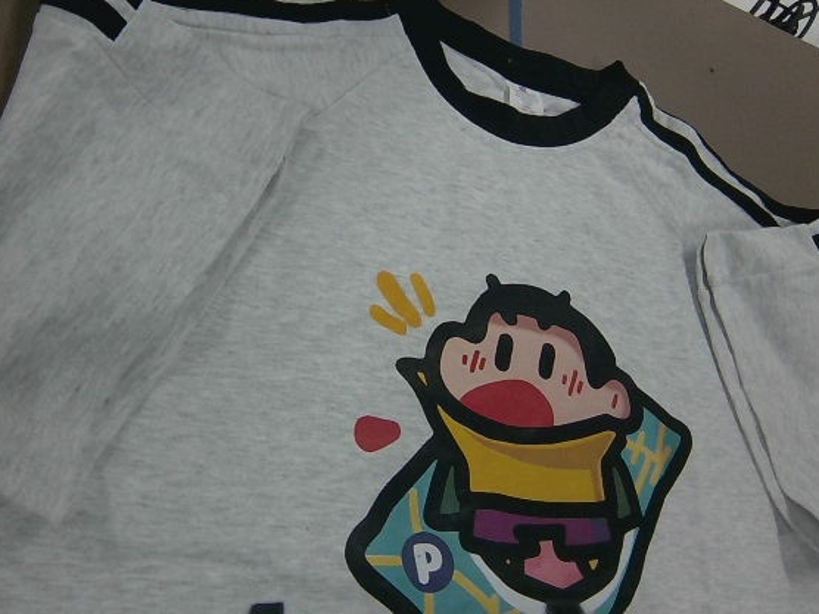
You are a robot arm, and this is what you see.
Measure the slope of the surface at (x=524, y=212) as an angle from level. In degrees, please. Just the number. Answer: 3
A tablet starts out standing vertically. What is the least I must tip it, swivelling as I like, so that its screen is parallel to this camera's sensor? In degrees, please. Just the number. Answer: 58
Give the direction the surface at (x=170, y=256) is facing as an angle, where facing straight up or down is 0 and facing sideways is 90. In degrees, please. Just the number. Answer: 21
